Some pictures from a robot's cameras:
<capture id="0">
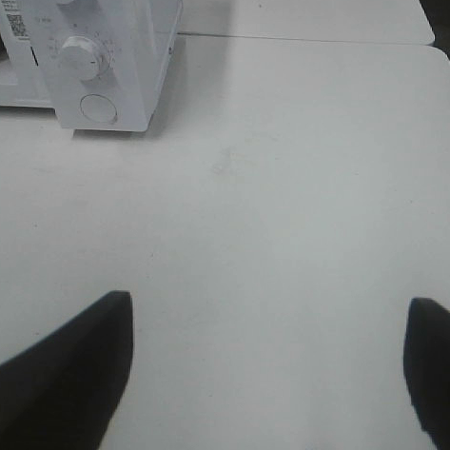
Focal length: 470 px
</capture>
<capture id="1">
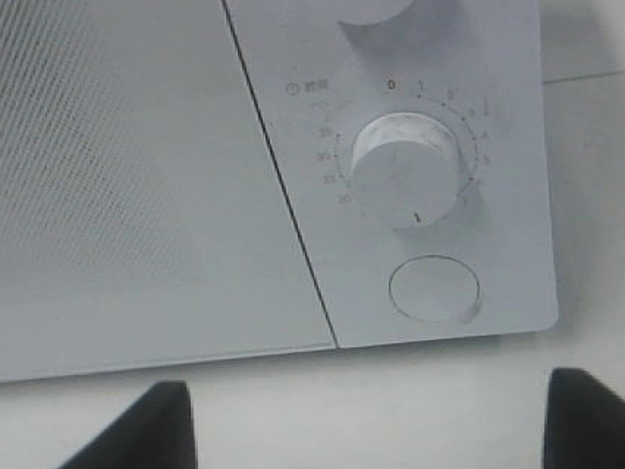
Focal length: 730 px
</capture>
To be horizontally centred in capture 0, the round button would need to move right.
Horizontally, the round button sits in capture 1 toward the right.
